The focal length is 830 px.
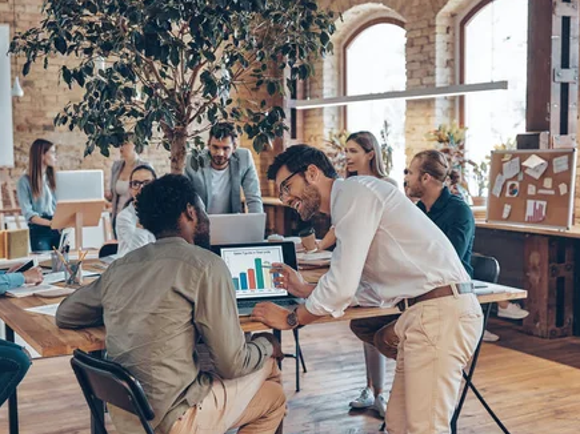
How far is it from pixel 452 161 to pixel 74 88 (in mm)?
4840

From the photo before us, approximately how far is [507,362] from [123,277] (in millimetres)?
3685

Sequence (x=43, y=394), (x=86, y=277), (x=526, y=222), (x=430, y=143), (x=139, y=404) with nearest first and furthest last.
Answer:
(x=139, y=404), (x=86, y=277), (x=43, y=394), (x=526, y=222), (x=430, y=143)

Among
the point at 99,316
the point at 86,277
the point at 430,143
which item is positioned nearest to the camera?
the point at 99,316

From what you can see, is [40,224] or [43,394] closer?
[43,394]

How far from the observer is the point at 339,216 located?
2.91 metres

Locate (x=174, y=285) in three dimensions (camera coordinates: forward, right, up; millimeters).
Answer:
(2569, -362, -214)

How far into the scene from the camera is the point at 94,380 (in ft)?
8.25

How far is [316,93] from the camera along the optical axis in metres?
10.6

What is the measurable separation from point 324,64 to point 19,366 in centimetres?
749

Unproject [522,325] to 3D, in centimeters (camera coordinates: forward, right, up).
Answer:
(659, 184, -86)

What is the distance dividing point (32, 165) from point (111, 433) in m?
3.38

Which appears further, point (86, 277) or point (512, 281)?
point (512, 281)

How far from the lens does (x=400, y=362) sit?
313 cm

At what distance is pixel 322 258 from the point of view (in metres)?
4.53

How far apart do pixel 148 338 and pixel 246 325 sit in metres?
0.58

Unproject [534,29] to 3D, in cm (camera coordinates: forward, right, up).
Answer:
(659, 194, 149)

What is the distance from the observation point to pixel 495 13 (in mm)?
8341

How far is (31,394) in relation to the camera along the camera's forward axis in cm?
496

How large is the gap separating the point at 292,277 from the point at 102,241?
280 inches

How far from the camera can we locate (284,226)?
9.61 m

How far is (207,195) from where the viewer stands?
506 cm

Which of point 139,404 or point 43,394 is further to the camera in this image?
point 43,394
